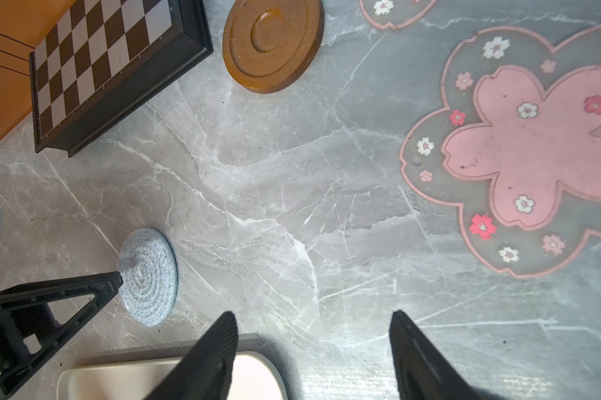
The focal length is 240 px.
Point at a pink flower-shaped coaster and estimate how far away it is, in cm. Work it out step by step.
Pixel: (535, 151)
Edges: (529, 31), (529, 276)
Size in pixels = 276 - 31 = 245 px
Actual size ≈ 15.0 cm
Distance = focal length × actual size / size in pixels = 240 × 15.0 / 245 = 14.7 cm
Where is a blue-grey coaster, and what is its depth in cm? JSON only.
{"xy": [148, 266], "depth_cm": 28.2}
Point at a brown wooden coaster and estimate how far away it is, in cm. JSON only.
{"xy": [275, 20], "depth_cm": 23.1}
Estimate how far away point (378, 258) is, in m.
0.187
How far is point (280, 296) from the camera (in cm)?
21.9
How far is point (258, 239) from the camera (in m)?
0.232
